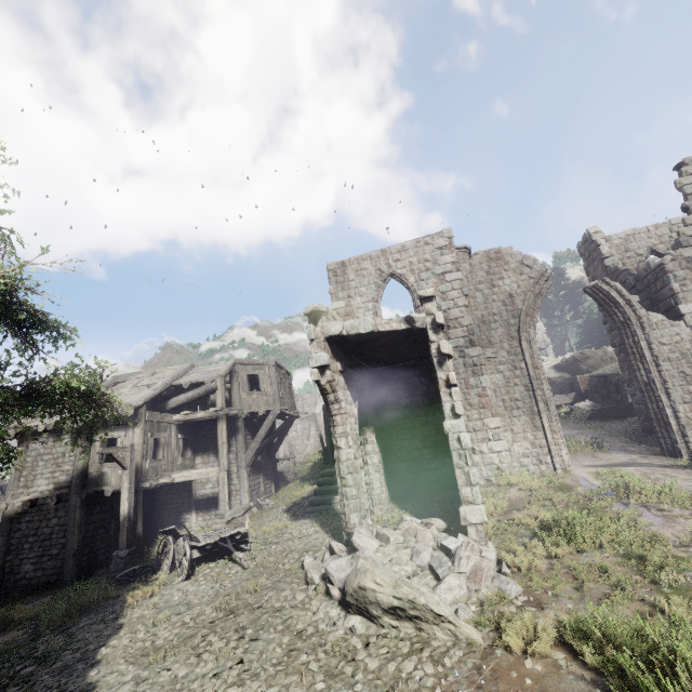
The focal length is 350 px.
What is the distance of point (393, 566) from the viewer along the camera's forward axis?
692 centimetres

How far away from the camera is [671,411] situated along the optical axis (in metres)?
12.0

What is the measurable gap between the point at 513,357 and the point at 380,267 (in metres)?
6.95

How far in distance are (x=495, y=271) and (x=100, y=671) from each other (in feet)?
54.4

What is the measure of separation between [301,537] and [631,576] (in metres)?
8.68

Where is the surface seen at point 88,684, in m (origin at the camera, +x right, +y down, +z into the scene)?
(-4.37, 5.75, 5.87)

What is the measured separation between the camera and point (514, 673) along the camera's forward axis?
4.38 meters

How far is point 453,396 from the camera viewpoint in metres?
9.41

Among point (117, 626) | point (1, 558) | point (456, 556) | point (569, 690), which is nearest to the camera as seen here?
point (569, 690)

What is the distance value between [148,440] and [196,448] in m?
4.05

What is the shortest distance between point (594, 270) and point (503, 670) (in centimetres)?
1971

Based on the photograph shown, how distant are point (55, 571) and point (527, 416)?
61.0ft

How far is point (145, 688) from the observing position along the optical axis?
5.47 metres

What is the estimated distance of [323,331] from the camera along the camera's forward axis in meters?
9.91

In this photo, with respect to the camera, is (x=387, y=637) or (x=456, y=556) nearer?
(x=387, y=637)

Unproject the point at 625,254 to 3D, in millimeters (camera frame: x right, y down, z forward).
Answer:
(15008, -4906, 18578)

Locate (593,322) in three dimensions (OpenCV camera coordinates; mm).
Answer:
(41393, -3895, 57969)

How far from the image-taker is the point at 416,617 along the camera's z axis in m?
5.38

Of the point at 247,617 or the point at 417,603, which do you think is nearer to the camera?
the point at 417,603

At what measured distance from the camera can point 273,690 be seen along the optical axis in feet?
15.9

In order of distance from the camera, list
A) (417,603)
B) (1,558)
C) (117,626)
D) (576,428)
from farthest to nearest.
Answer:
(576,428), (1,558), (117,626), (417,603)

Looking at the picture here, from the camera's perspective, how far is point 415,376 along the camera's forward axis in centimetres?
1453

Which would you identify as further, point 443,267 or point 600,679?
point 443,267
